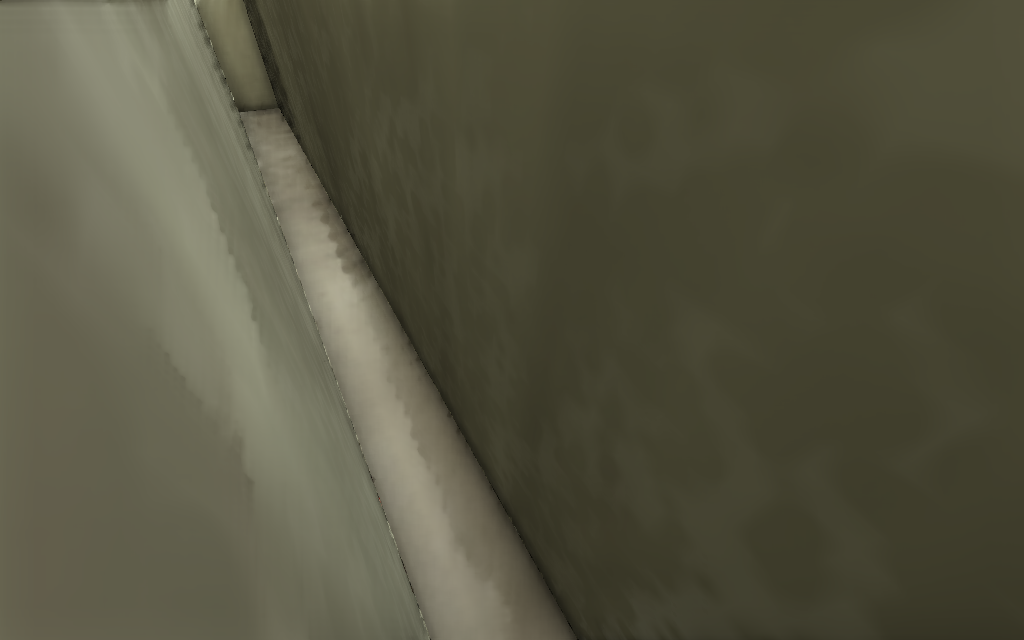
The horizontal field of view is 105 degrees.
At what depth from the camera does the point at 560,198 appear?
0.171 m

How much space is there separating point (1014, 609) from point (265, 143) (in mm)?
1434

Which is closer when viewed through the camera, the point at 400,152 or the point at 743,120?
the point at 743,120

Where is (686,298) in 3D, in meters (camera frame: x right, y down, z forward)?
(0.057, -0.007, 0.131)

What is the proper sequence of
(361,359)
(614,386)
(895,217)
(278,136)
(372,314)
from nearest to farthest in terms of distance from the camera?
(895,217) < (614,386) < (361,359) < (372,314) < (278,136)

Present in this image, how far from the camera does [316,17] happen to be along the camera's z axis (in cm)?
44.3

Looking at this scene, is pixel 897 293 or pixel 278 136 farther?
pixel 278 136

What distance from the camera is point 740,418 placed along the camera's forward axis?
12.8cm

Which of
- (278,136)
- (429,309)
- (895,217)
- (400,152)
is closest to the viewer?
(895,217)

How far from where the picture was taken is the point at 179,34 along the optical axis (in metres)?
0.223

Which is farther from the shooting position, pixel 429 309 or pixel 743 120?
pixel 429 309

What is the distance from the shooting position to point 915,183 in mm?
75

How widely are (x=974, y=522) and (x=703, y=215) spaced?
0.090 metres

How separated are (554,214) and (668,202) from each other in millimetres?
63

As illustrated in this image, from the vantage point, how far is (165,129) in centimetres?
9.1

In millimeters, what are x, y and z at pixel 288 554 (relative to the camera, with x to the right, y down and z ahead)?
(-34, 36, 60)

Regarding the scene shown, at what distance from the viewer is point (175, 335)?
5.0 cm

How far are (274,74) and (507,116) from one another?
124.6 cm

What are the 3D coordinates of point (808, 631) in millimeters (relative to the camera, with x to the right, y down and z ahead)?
(99, 104, 133)

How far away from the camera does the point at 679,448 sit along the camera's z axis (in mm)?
159

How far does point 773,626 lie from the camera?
14.7cm

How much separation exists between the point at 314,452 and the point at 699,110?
0.486 ft

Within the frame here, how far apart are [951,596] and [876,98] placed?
11.3 cm
